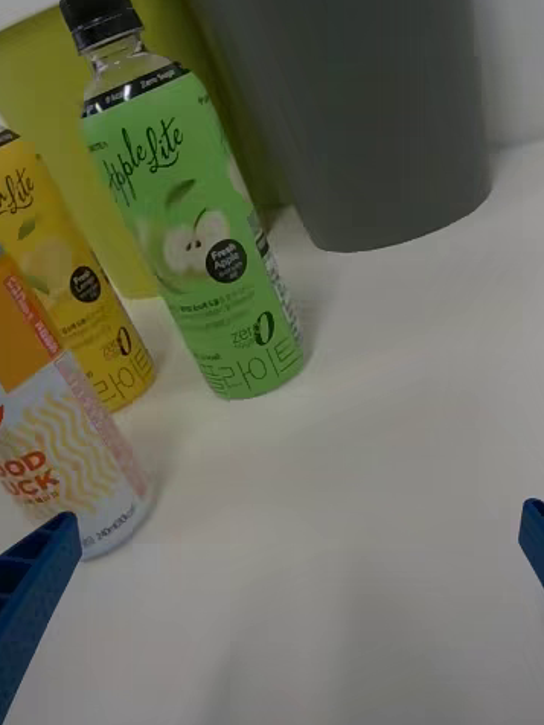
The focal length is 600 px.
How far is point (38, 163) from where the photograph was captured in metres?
0.328

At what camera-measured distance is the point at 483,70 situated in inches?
19.97

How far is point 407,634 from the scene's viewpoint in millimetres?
182

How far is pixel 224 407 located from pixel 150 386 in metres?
0.075

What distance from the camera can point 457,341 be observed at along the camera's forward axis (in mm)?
303

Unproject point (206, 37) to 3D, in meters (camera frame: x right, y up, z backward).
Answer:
(-0.051, 0.254, -0.462)

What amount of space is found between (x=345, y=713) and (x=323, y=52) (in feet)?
1.170

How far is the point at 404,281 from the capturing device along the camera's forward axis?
1.256ft

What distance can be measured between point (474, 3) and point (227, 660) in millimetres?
521

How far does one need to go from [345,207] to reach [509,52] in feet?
0.727

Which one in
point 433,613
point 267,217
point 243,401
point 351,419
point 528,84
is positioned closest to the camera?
point 433,613

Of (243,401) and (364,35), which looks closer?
(243,401)

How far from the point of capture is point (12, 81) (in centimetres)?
44.1

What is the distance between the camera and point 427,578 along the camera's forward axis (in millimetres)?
196

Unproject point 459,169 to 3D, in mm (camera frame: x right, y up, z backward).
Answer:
(135, 139, -420)

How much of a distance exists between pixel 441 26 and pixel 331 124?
9.1 cm

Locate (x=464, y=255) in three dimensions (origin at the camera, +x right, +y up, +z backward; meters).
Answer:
(0.126, 0.070, -0.383)

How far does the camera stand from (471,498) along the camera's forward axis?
8.52 inches

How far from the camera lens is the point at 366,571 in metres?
0.207

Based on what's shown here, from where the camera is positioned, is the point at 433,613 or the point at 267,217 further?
the point at 267,217

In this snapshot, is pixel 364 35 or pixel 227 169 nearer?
pixel 227 169

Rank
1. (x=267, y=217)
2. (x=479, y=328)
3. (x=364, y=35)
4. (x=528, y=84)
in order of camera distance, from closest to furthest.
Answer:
(x=479, y=328) < (x=364, y=35) < (x=528, y=84) < (x=267, y=217)

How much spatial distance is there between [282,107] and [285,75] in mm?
23
